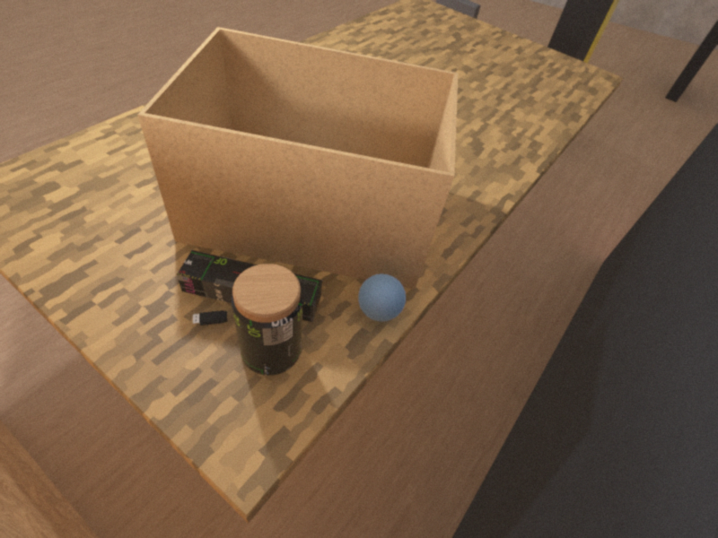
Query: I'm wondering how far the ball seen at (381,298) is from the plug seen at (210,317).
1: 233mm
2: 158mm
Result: 1
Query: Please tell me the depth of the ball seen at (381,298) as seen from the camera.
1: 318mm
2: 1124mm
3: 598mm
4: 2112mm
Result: 3
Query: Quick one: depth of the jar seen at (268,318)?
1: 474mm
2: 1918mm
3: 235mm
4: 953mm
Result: 1
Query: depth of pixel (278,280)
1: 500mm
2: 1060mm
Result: 1
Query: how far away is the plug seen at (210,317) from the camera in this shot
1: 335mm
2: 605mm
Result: 2
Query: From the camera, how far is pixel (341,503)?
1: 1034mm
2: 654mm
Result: 1
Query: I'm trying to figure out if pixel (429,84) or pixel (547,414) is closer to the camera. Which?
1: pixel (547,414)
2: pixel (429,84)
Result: 2
